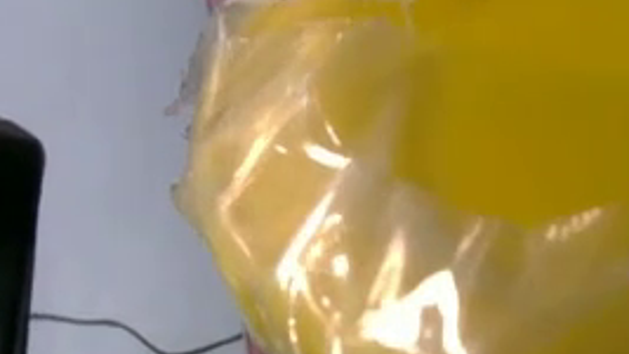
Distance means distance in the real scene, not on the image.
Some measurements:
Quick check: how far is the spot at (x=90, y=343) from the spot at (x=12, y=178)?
0.86m
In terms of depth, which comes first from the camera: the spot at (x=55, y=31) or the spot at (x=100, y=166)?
the spot at (x=100, y=166)
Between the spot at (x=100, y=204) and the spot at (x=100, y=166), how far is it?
0.10m
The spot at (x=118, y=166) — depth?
1.59m
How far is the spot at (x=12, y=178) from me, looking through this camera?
0.59m
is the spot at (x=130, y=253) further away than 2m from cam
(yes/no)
no
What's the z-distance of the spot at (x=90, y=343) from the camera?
1.38m
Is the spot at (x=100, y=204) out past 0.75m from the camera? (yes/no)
yes
